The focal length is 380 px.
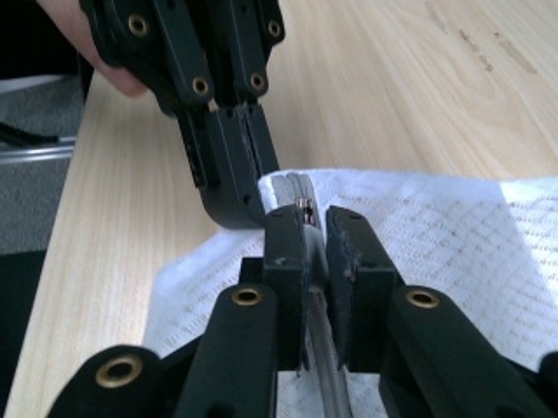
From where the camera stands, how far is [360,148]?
21.4 centimetres

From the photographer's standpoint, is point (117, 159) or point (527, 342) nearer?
point (527, 342)

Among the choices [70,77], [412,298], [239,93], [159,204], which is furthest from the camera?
[70,77]

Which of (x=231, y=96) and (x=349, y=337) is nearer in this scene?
(x=349, y=337)

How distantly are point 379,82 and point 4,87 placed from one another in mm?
1367

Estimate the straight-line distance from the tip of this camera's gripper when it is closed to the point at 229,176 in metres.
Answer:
0.033

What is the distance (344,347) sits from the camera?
0.241ft

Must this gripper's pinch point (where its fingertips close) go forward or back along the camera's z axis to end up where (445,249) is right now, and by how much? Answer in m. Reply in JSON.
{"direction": "forward", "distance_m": 0.051}

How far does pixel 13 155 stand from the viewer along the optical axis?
3.487 feet

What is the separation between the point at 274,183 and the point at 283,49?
192mm

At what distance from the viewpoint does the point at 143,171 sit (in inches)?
8.13

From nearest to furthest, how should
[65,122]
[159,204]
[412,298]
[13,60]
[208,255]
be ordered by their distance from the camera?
[412,298], [208,255], [159,204], [13,60], [65,122]

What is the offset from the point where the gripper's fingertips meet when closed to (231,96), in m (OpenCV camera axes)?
(-0.026, -0.048, 0.029)

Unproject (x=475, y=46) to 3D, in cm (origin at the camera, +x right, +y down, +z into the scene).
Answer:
(14.2, -11.8, 27.3)

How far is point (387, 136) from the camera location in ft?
0.718

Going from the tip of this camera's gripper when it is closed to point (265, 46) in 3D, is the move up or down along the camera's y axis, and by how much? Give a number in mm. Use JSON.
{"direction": "up", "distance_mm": 69}

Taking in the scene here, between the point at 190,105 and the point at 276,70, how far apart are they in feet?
0.515

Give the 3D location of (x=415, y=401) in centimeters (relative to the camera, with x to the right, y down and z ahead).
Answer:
(2.1, 2.9, 5.8)

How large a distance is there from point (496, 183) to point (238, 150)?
0.467 feet

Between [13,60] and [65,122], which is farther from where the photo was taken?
[65,122]

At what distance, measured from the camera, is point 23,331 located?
0.644ft

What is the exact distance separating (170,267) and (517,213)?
0.165 m

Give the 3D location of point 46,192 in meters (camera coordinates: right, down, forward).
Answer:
(-0.618, -0.044, 0.995)

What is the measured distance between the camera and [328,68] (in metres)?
0.260

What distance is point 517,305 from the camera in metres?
0.155

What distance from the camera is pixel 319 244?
3.67 inches

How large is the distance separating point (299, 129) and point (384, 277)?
16.6 centimetres
